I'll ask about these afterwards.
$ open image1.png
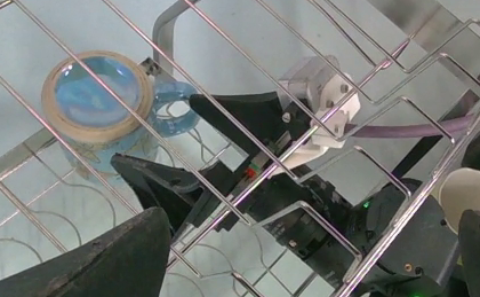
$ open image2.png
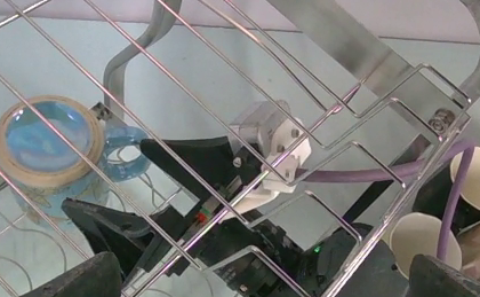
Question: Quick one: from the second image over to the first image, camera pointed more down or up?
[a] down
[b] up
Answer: [a]

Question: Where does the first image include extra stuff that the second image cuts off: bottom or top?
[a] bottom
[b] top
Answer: [a]

